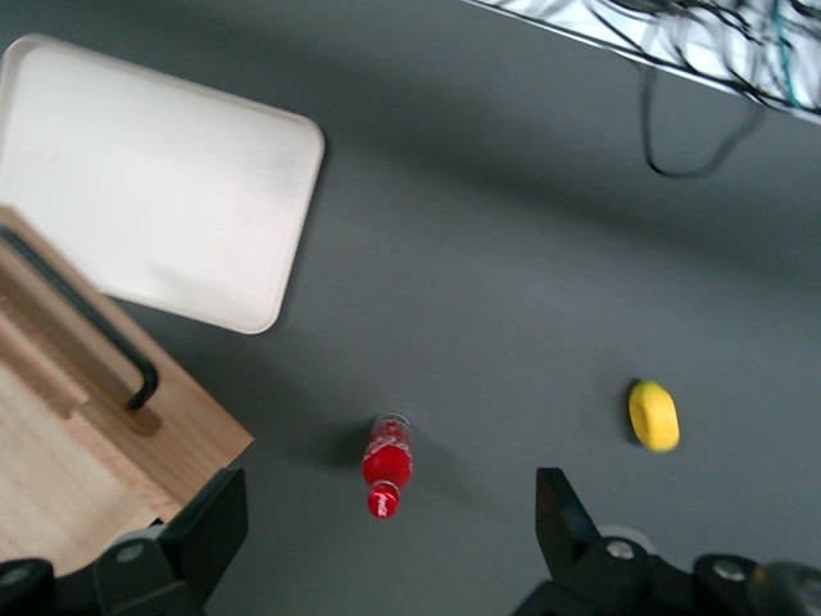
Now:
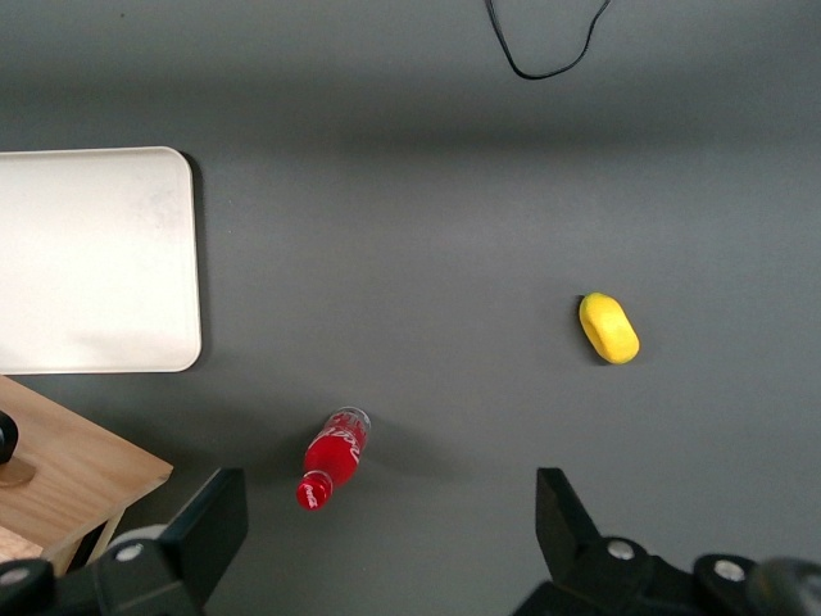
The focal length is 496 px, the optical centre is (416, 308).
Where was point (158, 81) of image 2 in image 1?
[317, 53]
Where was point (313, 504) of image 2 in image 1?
[383, 512]
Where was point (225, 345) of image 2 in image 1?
[298, 322]
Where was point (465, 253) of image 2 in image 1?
[548, 309]
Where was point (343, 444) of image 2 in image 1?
[404, 457]
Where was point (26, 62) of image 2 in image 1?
out of view
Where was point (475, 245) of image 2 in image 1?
[560, 305]
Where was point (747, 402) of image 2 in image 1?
[744, 514]
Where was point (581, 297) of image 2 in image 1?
[637, 380]
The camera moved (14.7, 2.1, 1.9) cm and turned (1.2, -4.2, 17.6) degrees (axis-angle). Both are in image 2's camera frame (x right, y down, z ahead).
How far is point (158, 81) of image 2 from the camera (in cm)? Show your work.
Same point in image 1: (317, 53)
Lens distortion: small
Corrected for the turn = (317, 53) rotated by (-1.2, 4.2, -17.6) degrees = (286, 105)
Disparity in x = 286 - 158 = 128 px
Pixels from centre = 286 - 416 = -130 px
Depth = (focal length · move right - pixels from centre · move ahead) / disparity = (496 · 14.7 - (-130) · 1.9) / 128 = (7291.2 - (-247)) / 128 = 7538.2 / 128 = 58.9 cm
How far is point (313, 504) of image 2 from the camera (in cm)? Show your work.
Same point in image 1: (383, 512)
Lens distortion: small
Corrected for the turn = (383, 512) rotated by (-1.2, 4.2, -17.6) degrees = (484, 519)
Disparity in x = 484 - 313 = 171 px
Pixels from centre = 484 - 416 = 68 px
Depth = (focal length · move right - pixels from centre · move ahead) / disparity = (496 · 14.7 - 68 · 1.9) / 171 = (7291.2 - 129.2) / 171 = 7162 / 171 = 41.9 cm
